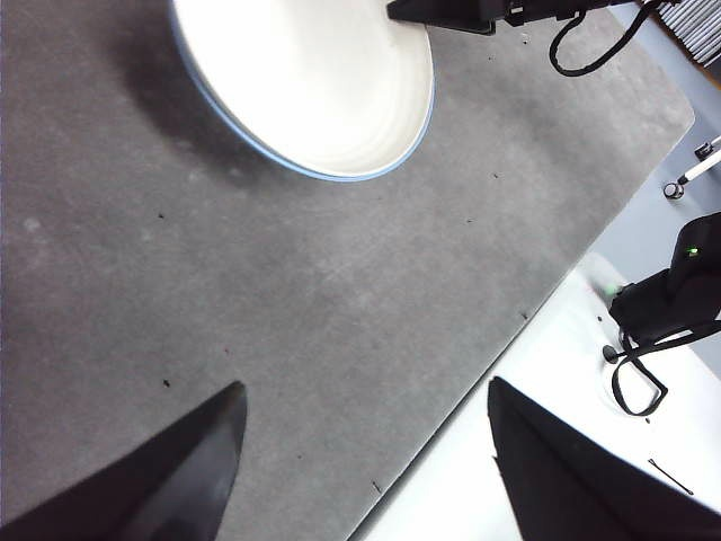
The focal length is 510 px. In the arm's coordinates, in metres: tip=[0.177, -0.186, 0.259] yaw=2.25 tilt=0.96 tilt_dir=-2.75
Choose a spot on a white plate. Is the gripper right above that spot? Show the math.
White plate: pixel (321, 83)
Where the gripper would land: (225, 511)
Gap right in the picture ≈ 0.020 m
Gap up in the picture ≈ 0.292 m
Picture right, in the arm's axes = (cos(yaw), sin(yaw)) = (cos(2.25), sin(2.25)) = (-0.628, 0.778)
Picture up, in the arm's axes = (-sin(yaw), cos(yaw)) = (-0.778, -0.628)
Move = gap right * picture right + gap up * picture up = 0.020 * (-0.628, 0.778) + 0.292 * (-0.778, -0.628) = (-0.240, -0.168) m
Target = tip + move = (0.177, -0.186) + (-0.240, -0.168) = (-0.063, -0.354) m
Length of the move = sqrt((-0.240)^2 + (-0.168)^2) = 0.293 m
Lined up (within 0.02 m)? 0.293 >= 0.02, so no
